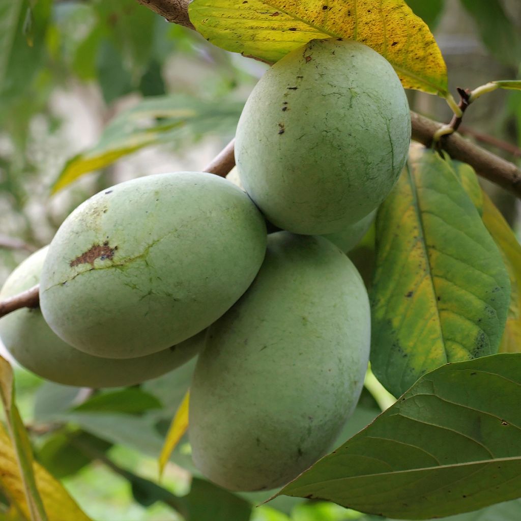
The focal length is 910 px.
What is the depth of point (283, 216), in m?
0.347
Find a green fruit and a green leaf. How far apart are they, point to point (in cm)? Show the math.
Green fruit: pixel (280, 367), depth ≈ 34.1 cm
Green leaf: pixel (433, 278), depth ≈ 37.3 cm
Gap in the image plane ≈ 7.2 cm
Depth gap = 37.3 - 34.1 = 3.2 cm
Distance = sqrt(gap in the image plane^2 + depth gap^2) = sqrt(7.2^2 + 3.2^2) = 7.9 cm
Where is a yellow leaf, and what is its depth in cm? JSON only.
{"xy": [174, 431], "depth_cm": 44.3}
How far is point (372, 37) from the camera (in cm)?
34.2
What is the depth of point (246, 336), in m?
0.350
